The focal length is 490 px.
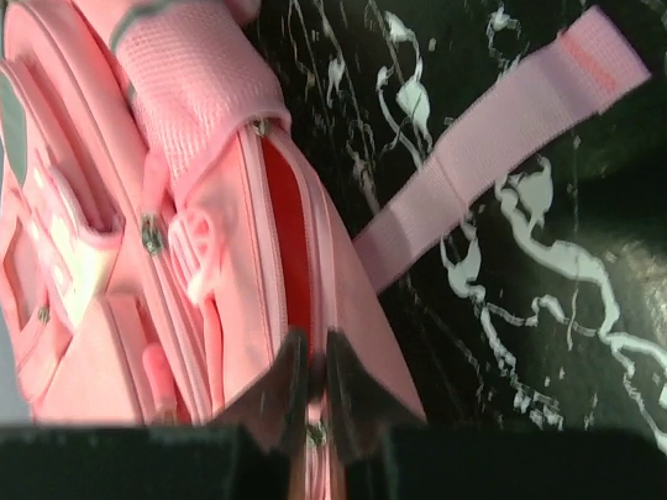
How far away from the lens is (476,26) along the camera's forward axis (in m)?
0.172

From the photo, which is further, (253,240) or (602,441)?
(253,240)

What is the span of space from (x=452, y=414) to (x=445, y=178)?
0.393ft

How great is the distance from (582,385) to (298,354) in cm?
12.7

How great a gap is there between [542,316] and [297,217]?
4.01 inches

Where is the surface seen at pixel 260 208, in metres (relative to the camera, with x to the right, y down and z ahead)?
(-0.026, -0.015, 0.172)

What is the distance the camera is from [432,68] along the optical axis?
7.46 inches

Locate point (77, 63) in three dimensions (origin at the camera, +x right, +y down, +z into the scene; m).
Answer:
(-0.116, -0.084, 0.217)

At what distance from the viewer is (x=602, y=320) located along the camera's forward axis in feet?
0.557

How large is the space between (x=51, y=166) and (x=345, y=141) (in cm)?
14.2

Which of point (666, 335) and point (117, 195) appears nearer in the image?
point (666, 335)

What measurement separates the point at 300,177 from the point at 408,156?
5.9cm

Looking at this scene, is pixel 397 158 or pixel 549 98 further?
pixel 397 158

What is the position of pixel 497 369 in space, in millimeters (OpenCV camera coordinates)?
(71, 52, 211)

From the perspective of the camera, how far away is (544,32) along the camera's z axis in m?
0.156

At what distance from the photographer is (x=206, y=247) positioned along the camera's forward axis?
0.591ft

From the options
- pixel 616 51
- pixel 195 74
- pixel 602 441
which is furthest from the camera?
pixel 195 74

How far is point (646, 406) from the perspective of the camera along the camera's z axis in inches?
6.57

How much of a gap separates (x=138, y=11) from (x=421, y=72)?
0.396 feet

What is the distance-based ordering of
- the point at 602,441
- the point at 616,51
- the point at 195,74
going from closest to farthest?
the point at 602,441 < the point at 616,51 < the point at 195,74

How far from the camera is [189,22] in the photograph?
0.200 m

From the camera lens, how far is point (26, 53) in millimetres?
243

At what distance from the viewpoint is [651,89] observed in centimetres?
14.0
